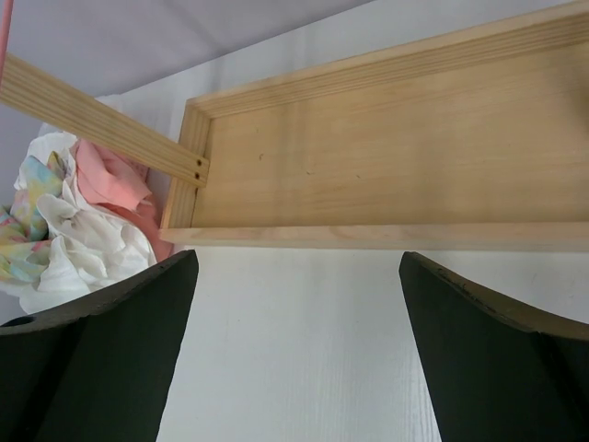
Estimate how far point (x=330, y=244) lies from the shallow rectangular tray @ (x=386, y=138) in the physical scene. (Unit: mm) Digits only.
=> 152
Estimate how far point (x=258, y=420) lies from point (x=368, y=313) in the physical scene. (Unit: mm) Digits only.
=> 185
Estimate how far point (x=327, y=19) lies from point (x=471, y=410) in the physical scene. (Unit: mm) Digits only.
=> 599
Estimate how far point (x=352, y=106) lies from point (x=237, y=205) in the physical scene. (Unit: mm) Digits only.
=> 212
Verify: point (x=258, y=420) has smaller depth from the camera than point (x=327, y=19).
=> yes
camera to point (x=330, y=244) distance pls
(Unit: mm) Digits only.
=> 415
